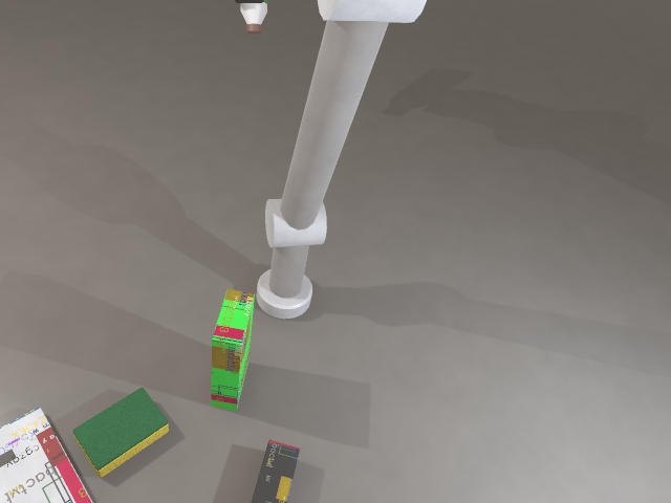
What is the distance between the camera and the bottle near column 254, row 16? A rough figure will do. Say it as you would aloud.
forty-one inches

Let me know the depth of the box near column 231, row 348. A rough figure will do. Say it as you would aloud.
twenty-seven inches

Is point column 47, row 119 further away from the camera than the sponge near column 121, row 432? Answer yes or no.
yes

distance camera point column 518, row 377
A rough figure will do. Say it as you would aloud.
thirty-seven inches

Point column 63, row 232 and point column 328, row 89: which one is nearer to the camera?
point column 328, row 89

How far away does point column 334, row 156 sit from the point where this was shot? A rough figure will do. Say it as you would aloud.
twenty-six inches

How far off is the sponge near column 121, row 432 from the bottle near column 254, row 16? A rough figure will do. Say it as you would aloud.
thirty-one inches

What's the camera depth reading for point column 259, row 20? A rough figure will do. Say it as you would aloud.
forty-one inches

